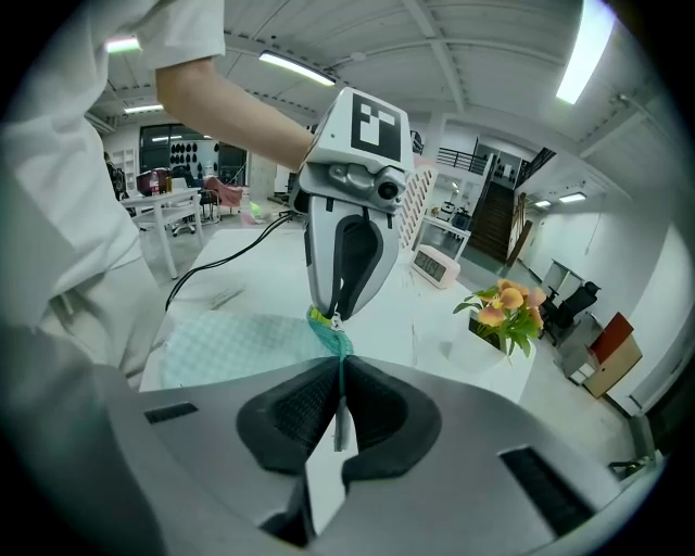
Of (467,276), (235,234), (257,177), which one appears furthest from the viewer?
(257,177)

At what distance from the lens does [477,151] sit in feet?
9.453

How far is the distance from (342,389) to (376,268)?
10.2 centimetres

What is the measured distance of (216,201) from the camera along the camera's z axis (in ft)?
8.148

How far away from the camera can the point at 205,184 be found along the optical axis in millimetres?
2300

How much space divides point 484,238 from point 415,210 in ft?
14.740

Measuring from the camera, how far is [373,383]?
0.073 m

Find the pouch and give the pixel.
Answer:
(223, 345)

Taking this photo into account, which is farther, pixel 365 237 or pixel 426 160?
pixel 426 160

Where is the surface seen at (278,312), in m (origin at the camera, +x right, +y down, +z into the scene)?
(-0.101, 0.057, 0.236)

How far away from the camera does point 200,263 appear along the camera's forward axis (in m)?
0.287

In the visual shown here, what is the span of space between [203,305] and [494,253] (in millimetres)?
5050

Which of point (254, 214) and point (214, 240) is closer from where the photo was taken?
point (214, 240)

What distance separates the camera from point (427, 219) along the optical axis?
7.545 feet

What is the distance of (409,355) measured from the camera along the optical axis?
213 mm

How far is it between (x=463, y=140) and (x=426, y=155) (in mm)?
2172

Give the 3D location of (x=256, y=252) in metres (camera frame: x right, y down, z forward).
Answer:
(-0.220, -0.056, 0.378)

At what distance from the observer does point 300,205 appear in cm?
16.7
